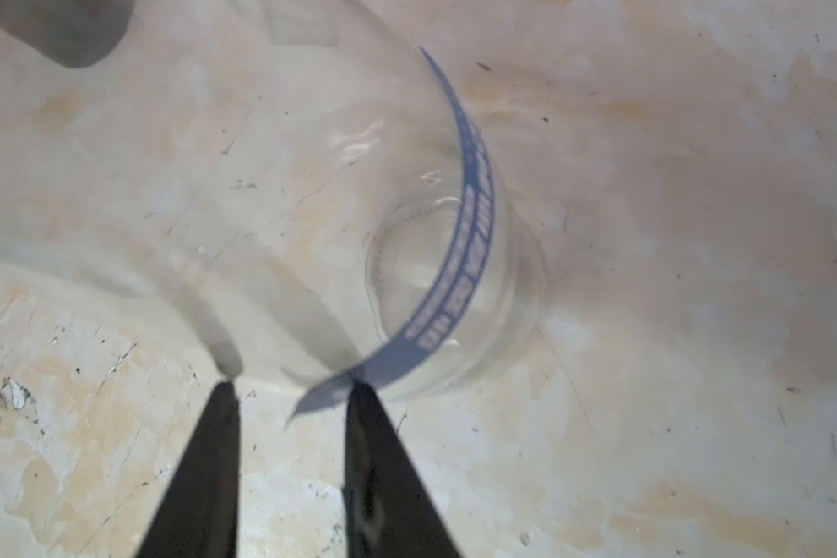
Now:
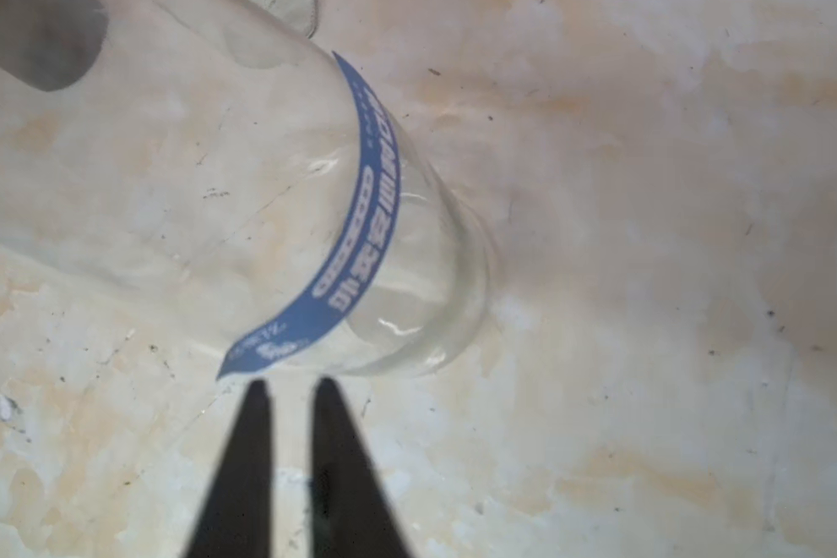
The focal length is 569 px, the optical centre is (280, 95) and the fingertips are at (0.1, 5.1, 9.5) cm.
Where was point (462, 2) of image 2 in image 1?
out of view
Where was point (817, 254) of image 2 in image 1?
out of view
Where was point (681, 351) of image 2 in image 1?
[754, 385]
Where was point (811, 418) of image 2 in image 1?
out of view
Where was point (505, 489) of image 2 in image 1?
[553, 521]
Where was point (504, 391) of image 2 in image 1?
[554, 415]
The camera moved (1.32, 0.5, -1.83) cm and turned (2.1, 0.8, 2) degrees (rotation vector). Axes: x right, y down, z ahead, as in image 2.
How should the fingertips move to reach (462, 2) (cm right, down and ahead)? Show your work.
In image 1: out of view, so can't triangulate
Depth by eye: about 28.9 cm
Right of the camera: about 9.2 cm
Down from the camera: about -4.4 cm
From the fingertips = (right, down, depth) - fingertips = (9.2, -4.4, 28.9) - (0.1, 5.1, 9.5) = (9.1, -9.5, 19.4) cm
Between the fingers? no
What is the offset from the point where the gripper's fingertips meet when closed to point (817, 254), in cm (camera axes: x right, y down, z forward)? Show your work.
In image 1: out of view, so can't triangulate
Depth by eye: about 20.1 cm
Right of the camera: about 19.0 cm
Down from the camera: about 5.2 cm
From the fingertips = (right, down, depth) - fingertips = (19.0, 5.2, 20.1) - (0.1, 5.1, 9.5) = (18.9, 0.1, 10.6) cm
Between the fingers? no
